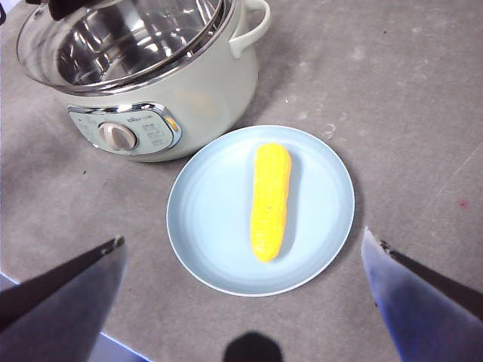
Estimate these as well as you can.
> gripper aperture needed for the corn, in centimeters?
3 cm
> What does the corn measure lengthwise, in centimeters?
13 cm
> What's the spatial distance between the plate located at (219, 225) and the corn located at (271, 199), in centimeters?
7 cm
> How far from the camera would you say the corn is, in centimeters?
34 cm
